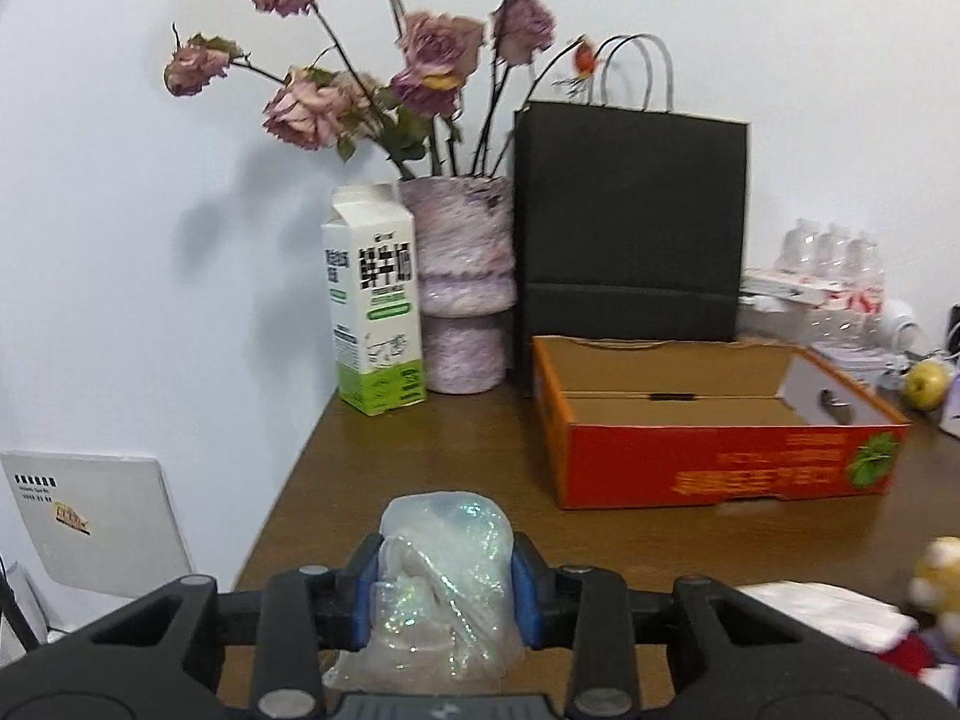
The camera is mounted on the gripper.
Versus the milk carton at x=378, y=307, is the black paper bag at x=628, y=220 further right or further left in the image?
Right
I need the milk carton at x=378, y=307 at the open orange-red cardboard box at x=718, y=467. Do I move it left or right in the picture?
Right
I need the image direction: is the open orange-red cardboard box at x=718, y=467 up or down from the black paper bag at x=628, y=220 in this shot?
Down
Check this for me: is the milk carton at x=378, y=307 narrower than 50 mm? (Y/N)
N
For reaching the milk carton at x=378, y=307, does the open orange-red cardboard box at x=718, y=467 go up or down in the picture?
Up
